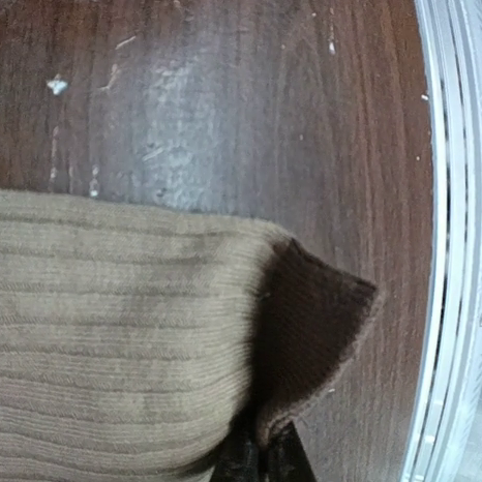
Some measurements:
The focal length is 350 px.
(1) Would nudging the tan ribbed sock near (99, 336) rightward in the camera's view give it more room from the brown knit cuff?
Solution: no
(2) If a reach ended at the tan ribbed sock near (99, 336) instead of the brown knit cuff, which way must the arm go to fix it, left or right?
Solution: right
